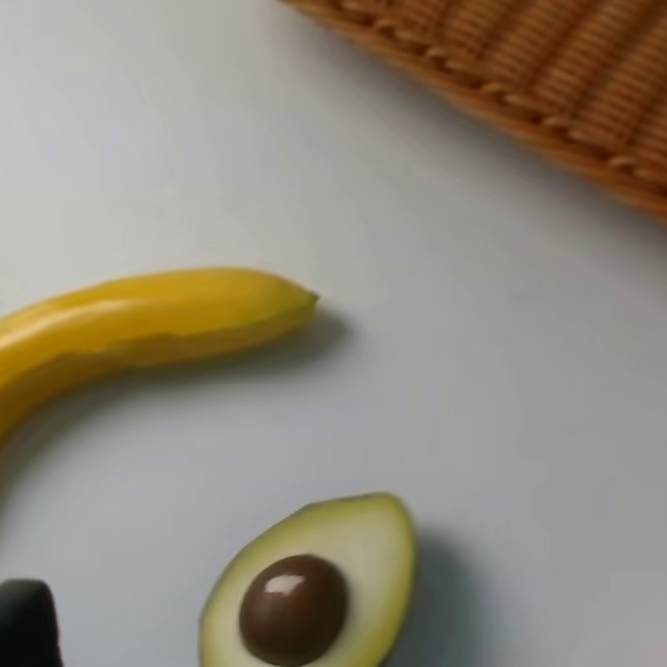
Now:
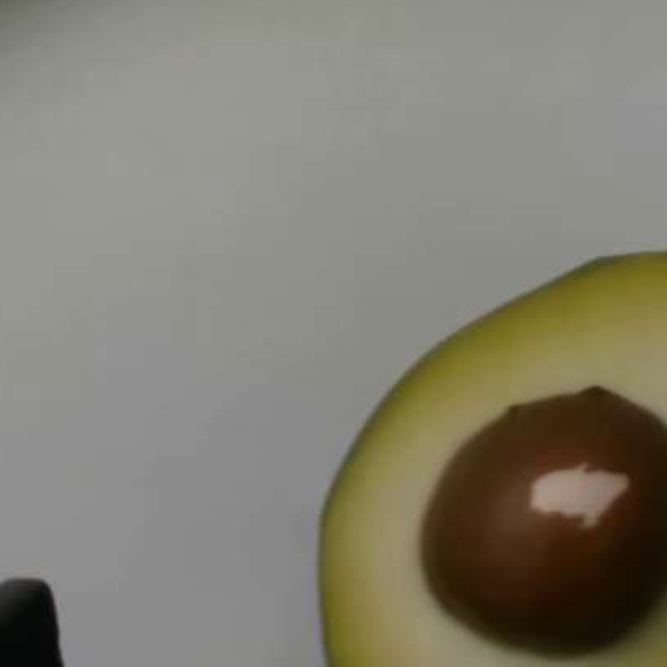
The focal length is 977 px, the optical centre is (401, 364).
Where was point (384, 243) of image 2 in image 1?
[242, 516]
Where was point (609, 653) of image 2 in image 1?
[313, 660]
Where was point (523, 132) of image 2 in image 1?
[296, 461]
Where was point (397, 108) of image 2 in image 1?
[243, 458]
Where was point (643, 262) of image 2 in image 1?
[334, 505]
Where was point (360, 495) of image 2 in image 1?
[220, 616]
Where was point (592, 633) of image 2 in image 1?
[301, 649]
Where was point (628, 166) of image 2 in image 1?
[341, 469]
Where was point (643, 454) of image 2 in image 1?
[317, 574]
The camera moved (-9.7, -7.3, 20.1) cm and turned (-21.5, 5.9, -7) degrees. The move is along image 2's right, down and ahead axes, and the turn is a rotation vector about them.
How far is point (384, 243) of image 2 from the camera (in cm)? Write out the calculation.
In image 1: (242, 516)
Lens distortion: small
Corrected for the turn = (242, 516) rotated by (21.5, -5.9, 7) degrees = (137, 116)
Parallax in x = 137 - 384 = -247 px
Pixels from centre = 137 - 401 = -264 px
Depth = (focal length * move right - pixels from centre * move ahead) / parallax = (977 * (-9.7) - (-264) * 20.1) / (-247) = (-9476.9 - (-5306.4)) / (-247) = -4170.5 / (-247) = 16.9 cm
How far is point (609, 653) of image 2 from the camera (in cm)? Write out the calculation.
In image 1: (313, 660)
Lens distortion: small
Corrected for the turn = (313, 660) rotated by (21.5, -5.9, 7) degrees = (202, 268)
Parallax in x = 202 - 609 = -407 px
Pixels from centre = 202 - 401 = -199 px
Depth = (focal length * move right - pixels from centre * move ahead) / parallax = (977 * (-9.7) - (-199) * 20.1) / (-407) = (-9476.9 - (-3999.9)) / (-407) = -5477 / (-407) = 13.5 cm
